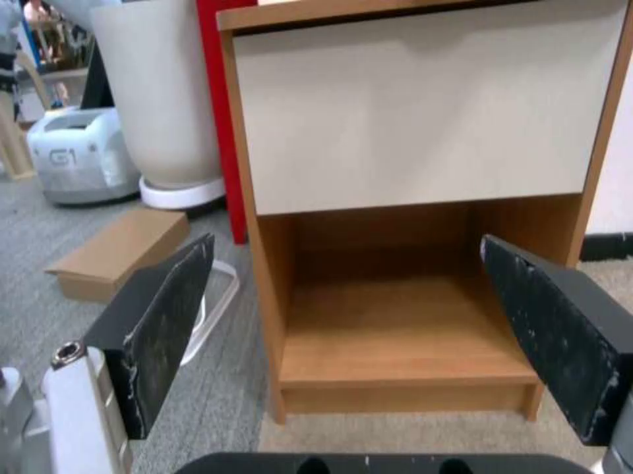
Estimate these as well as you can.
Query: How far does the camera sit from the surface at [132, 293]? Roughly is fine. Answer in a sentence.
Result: It's roughly 89mm from the lens.
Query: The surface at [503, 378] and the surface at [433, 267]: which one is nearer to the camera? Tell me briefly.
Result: The surface at [503, 378], by the look of it.
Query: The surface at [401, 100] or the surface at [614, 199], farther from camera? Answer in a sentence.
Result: I'd go with the surface at [614, 199].
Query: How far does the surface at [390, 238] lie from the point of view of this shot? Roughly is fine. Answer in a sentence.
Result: It's about 708mm away.
